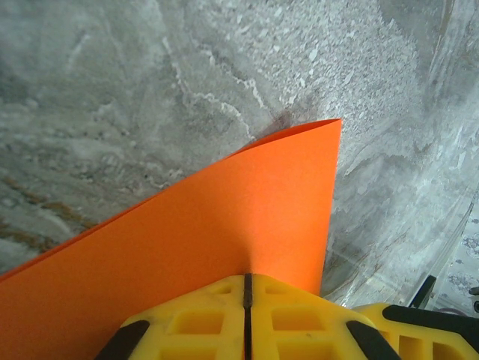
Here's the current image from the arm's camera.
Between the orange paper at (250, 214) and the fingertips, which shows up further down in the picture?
The fingertips.
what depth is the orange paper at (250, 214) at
82 millimeters.
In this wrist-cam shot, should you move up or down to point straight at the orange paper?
Up.
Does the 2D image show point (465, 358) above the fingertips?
No.
